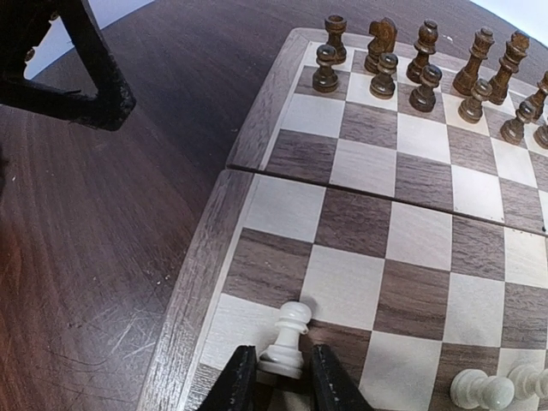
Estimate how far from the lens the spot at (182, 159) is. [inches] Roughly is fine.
7 in
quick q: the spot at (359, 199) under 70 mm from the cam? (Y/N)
N
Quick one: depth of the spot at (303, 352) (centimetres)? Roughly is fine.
10 cm
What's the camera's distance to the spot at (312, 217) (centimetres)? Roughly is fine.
12 cm
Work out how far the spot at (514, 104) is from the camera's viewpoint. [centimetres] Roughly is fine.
15 cm
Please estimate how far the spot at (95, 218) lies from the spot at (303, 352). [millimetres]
149 mm
